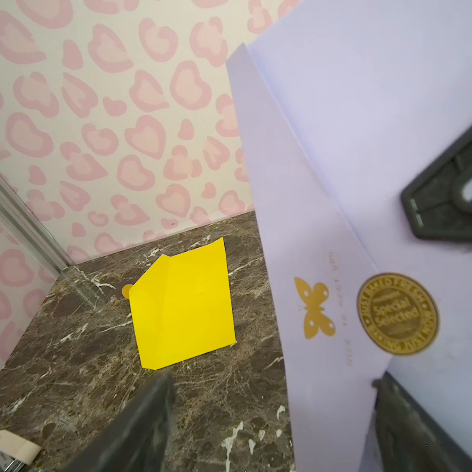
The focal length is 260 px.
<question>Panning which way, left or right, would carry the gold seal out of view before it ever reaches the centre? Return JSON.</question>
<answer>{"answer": "left"}</answer>
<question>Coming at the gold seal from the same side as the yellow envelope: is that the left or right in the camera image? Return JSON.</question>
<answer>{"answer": "left"}</answer>
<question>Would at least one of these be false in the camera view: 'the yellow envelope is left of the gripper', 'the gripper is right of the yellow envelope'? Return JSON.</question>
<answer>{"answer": "no"}</answer>
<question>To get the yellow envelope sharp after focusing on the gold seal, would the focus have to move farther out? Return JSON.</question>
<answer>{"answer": "yes"}</answer>
